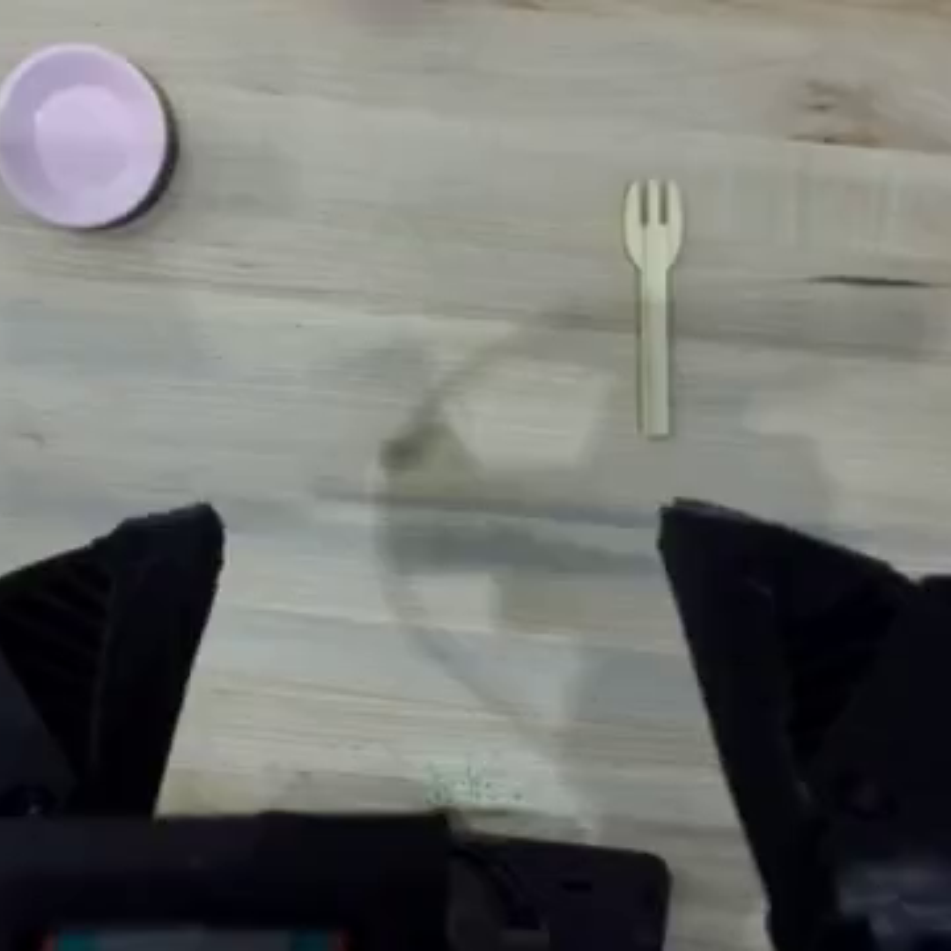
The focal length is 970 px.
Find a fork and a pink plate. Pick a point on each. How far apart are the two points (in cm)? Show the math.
Fork: at (653, 228), depth ~ 42.8 cm
Pink plate: at (80, 130), depth ~ 43.2 cm
Gap across the image ~ 25.9 cm
Depth gap = 43.2 - 42.8 = 0.4 cm
Straight-line distance = sqrt(gap across the image**2 + depth gap**2) = sqrt(25.9**2 + 0.4**2) = 25.9 cm
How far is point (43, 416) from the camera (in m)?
0.45
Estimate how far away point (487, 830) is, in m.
0.46
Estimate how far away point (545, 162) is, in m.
0.43
